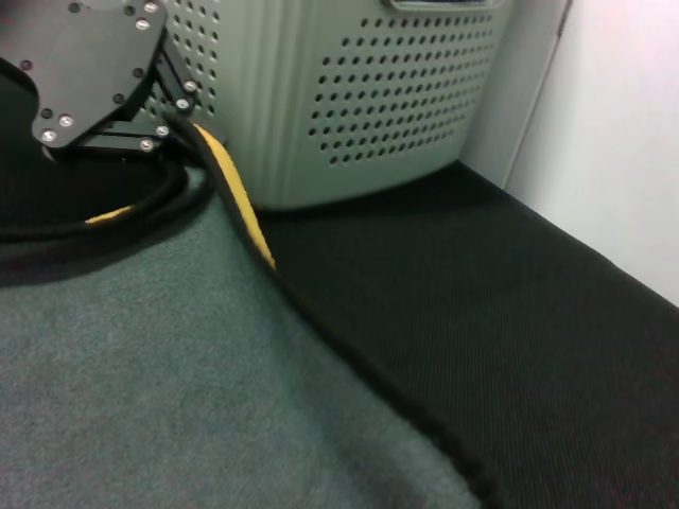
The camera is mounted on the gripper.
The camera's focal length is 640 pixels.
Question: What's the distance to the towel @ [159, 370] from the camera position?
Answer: 248 millimetres

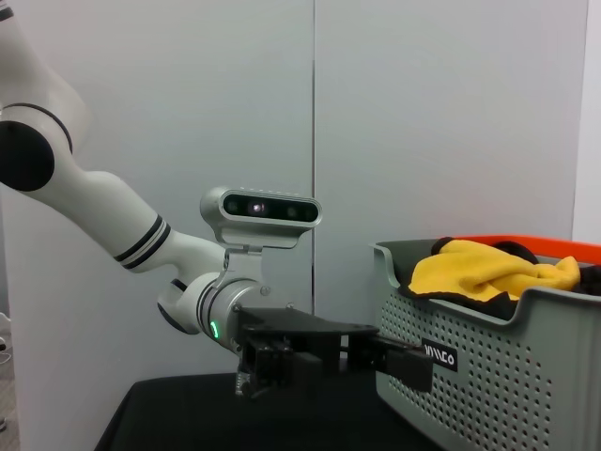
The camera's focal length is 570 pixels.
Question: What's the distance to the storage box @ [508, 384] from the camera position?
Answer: 483 millimetres

